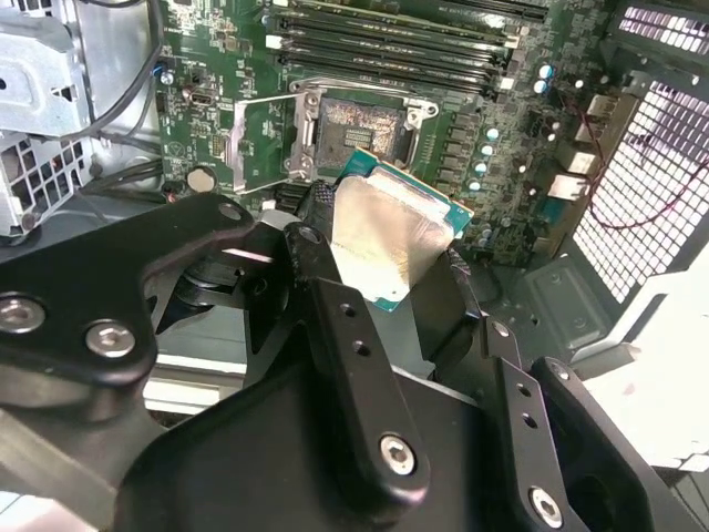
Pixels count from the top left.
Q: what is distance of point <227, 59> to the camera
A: 287 mm
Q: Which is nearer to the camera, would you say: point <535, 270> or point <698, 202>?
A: point <698, 202>
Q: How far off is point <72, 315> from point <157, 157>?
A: 317 mm
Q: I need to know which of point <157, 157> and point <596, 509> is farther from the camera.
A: point <157, 157>
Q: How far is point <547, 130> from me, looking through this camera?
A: 305 mm
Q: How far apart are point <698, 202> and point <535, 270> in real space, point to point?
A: 124 mm
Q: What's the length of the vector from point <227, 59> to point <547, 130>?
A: 223 mm
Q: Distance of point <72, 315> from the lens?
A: 64 mm
